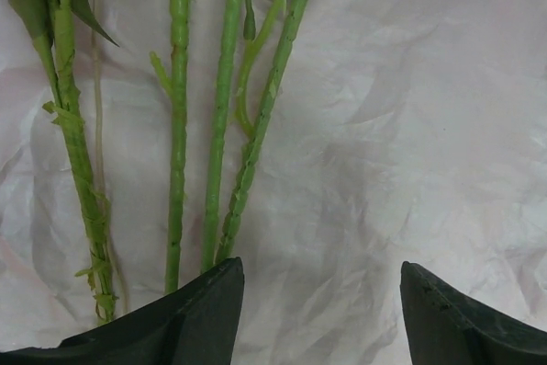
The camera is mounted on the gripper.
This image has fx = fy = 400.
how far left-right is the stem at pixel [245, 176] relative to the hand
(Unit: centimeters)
Left 2.8 cm.
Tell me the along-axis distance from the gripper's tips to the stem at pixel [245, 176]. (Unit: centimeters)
3.0 cm.
